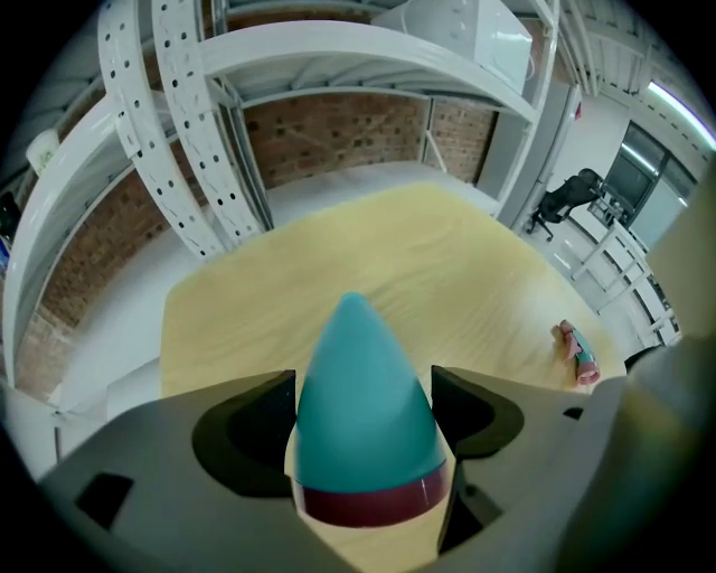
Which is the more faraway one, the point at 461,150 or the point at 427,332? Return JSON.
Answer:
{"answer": "point at 461,150"}
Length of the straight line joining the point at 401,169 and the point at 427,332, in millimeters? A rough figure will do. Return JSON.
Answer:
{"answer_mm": 898}
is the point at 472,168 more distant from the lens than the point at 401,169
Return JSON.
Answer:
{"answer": true}
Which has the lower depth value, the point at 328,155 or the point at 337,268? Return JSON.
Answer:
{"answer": "point at 337,268"}
